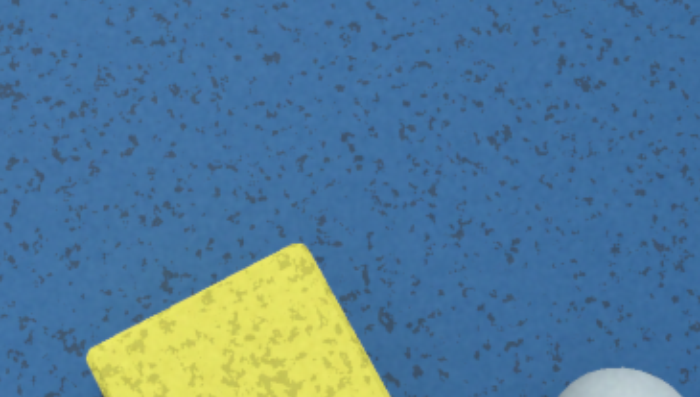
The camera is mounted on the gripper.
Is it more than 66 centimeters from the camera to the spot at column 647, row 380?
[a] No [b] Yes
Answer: a
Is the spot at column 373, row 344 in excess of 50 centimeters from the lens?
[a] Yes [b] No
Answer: b
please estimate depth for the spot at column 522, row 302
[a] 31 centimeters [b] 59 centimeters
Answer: a
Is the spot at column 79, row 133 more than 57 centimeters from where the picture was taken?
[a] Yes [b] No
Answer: b
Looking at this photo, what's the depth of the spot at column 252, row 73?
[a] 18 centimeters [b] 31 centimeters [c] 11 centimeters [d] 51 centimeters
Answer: b
